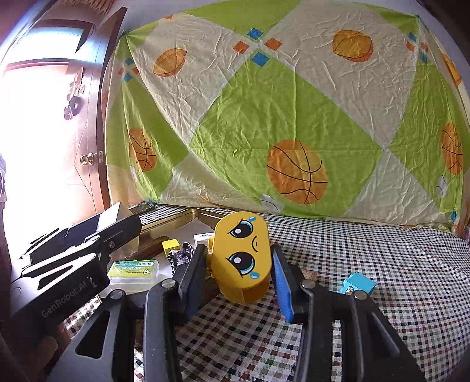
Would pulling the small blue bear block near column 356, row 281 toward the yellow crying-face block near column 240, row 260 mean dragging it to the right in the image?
No.

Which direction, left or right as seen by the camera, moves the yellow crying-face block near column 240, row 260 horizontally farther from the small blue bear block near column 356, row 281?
Left.

